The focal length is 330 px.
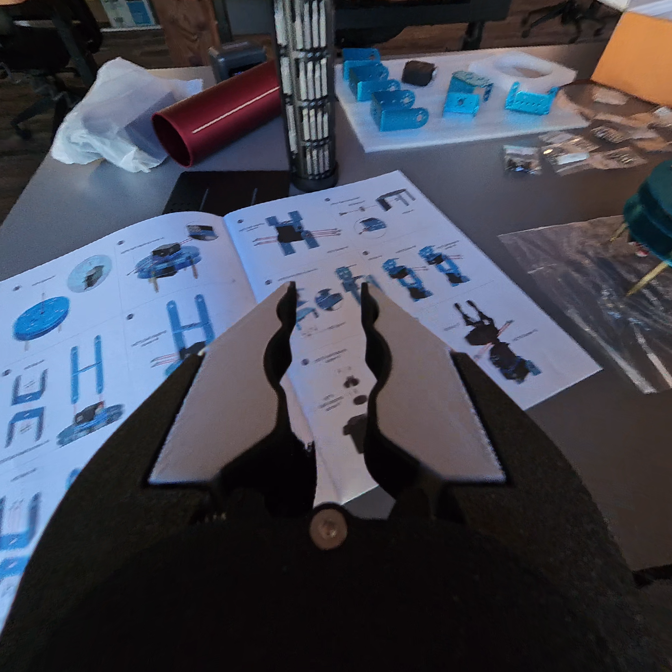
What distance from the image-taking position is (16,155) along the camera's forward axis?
1.755 metres

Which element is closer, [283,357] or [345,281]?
[283,357]

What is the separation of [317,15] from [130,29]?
423.8 centimetres

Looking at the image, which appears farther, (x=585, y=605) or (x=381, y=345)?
(x=381, y=345)

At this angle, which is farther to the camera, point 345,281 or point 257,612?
point 345,281

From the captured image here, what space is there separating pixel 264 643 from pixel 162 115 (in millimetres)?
437

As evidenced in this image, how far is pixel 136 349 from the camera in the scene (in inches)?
9.24

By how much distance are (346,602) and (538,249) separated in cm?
34.5

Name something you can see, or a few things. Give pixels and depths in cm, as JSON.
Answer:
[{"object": "red tube", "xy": [217, 112], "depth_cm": 36.1}, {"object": "white foam sheet", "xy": [462, 129], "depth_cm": 42.1}, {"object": "crumpled white plastic bag", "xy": [112, 117], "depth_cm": 34.2}, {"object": "upright black cylindrical bit holder", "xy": [306, 70], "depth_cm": 26.2}, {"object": "open assembly manual", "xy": [205, 307], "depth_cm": 25.1}]

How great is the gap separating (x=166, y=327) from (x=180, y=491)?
0.206 metres

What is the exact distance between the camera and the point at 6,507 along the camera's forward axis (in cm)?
19.5

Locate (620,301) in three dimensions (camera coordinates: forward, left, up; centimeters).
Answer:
(27.5, -23.8, 3.1)

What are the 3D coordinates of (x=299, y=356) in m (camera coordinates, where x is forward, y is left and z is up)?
(0.246, 0.028, -0.014)

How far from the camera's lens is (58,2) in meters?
1.090

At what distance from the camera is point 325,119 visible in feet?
0.987

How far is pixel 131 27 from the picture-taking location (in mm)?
2873

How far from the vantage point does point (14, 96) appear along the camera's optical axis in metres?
2.141

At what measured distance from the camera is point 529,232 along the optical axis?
0.321m
